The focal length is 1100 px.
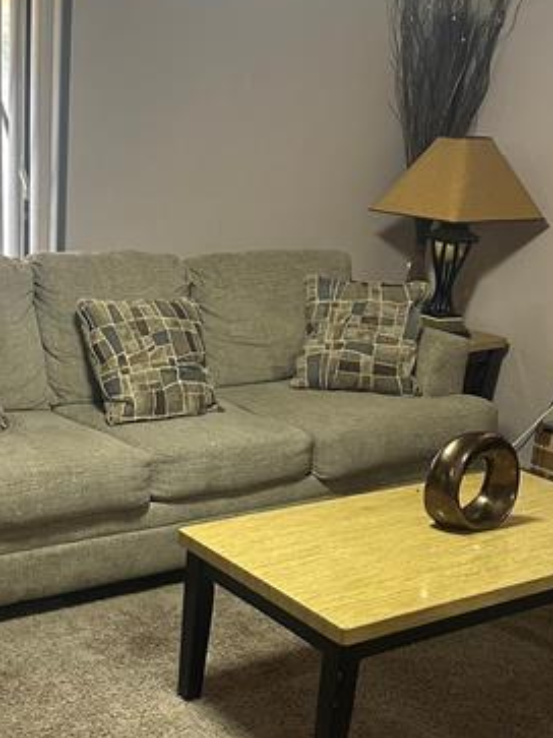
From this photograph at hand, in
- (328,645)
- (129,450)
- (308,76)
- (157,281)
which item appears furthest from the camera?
(308,76)

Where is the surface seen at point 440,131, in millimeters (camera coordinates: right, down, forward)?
(711, -1035, 5016)

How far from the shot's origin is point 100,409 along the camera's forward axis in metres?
3.64

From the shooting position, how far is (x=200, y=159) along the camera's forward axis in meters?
4.49

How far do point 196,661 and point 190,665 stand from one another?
19 millimetres

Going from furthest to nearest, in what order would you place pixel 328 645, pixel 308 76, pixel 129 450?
1. pixel 308 76
2. pixel 129 450
3. pixel 328 645

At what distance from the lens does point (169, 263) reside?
3.97m

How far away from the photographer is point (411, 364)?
410 centimetres

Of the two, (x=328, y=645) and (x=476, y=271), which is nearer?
(x=328, y=645)

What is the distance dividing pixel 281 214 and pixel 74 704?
274 cm

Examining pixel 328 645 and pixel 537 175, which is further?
pixel 537 175

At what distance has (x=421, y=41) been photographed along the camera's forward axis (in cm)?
497

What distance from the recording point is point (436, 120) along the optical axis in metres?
5.00

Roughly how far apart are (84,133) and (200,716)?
2363 mm

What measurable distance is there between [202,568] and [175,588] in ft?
2.54

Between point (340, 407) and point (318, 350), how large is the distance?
13.5 inches

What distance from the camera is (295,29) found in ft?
15.3

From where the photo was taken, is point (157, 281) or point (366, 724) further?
point (157, 281)

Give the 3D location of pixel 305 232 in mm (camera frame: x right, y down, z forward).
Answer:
(124, -592, 4927)

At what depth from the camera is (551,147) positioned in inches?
190

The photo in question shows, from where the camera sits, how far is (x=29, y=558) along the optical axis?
294 centimetres

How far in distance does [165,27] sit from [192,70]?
20 centimetres

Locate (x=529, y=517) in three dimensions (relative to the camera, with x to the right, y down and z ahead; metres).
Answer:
(0.67, 0.40, 2.96)
